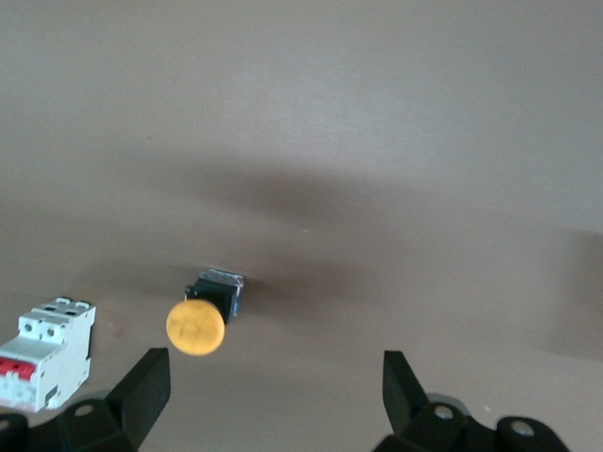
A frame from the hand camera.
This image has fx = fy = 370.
1. Suppose a half-photo thumbnail must include the white breaker. Which half, left or right, should it show?
Left.
2. Sliding the yellow button @ column 195, row 327 straight sideways in the image until it meets the white breaker, which direction would it travel: right or left?
Left.
